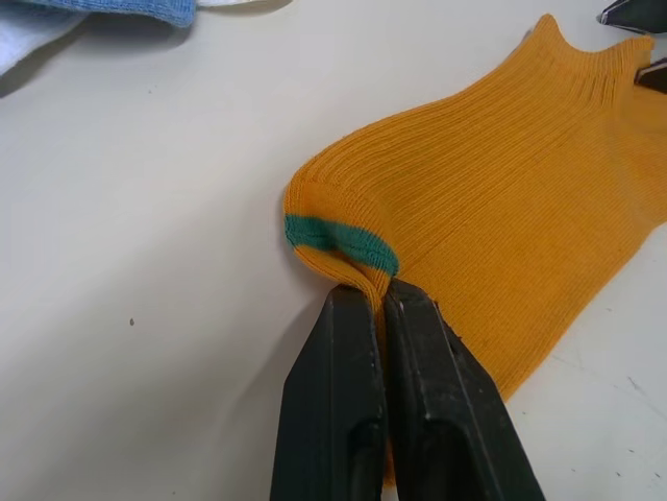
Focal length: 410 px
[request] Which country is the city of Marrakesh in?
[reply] Marrakesh is in Morocco.
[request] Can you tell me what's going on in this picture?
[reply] A black gripper is pinching a ribbed orange knit item, which looks like a sock with a green stripe, over a white surface, with some blue and white fabric at the top left.
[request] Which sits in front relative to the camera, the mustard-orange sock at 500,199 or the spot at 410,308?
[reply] the spot at 410,308
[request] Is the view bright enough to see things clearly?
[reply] Yes, bright with soft shadows.
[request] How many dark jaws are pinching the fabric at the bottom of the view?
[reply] There are two dark jaws at the bottom.
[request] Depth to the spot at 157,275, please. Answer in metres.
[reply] 0.098 m
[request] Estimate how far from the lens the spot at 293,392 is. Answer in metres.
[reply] 0.063 m
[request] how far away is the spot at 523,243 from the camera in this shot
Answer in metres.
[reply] 0.120 m
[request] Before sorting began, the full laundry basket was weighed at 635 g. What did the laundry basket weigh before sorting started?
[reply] 635 g
